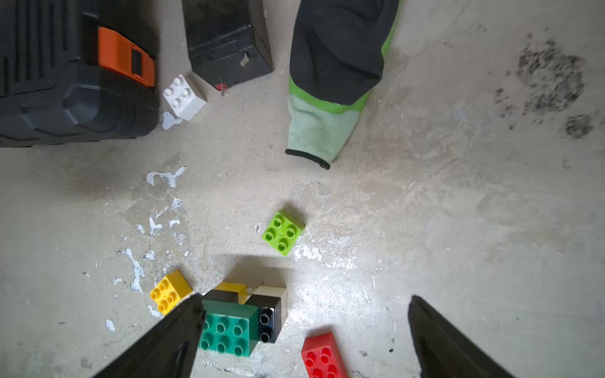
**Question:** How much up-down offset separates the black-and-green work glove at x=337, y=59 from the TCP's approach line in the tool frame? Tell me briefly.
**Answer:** Just 9.9 centimetres up.

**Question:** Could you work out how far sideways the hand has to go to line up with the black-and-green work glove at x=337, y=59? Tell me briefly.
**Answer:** 3.2 centimetres to the right, roughly.

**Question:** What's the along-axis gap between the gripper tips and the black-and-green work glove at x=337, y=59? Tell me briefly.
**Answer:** 16.9 centimetres from the fingertips.

